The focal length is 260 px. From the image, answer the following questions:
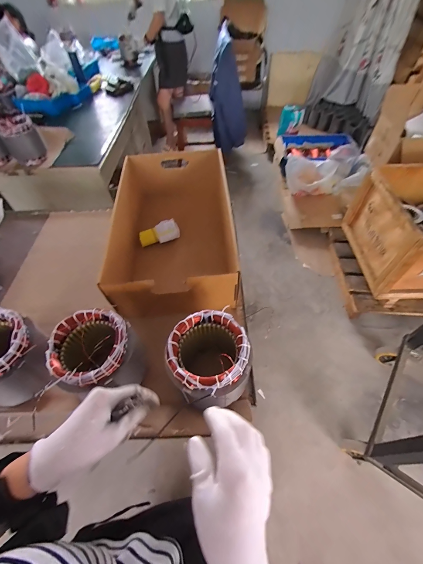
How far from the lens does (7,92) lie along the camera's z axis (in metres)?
1.453

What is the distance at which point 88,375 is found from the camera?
1.379 feet

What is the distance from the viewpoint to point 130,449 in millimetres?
1164

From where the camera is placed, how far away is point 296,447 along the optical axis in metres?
1.210

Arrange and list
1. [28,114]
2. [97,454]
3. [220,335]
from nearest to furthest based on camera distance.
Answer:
1. [97,454]
2. [220,335]
3. [28,114]

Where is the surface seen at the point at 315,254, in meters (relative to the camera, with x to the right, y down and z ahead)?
(0.778, -0.206, 1.916)

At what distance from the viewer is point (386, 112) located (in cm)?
195.4

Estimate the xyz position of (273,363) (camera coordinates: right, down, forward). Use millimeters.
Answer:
(343, 455, 1431)

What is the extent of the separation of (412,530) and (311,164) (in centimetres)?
216.6

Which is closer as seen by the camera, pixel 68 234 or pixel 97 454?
pixel 97 454

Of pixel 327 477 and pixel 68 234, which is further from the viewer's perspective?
pixel 327 477

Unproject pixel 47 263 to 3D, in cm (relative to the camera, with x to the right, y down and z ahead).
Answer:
(-53.6, -6.1, 84.1)

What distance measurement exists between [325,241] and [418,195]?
601 millimetres

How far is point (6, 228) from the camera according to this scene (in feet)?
2.895

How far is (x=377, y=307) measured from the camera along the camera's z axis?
1.489 m

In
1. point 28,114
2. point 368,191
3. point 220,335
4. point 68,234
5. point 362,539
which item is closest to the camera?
point 220,335

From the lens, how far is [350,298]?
5.106 ft

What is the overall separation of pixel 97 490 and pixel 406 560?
128.7cm

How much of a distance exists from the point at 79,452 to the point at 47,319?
0.567m

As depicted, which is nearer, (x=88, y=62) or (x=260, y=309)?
(x=260, y=309)

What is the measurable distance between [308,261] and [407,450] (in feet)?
4.234

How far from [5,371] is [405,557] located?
1597 mm

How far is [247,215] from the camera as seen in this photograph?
2149mm
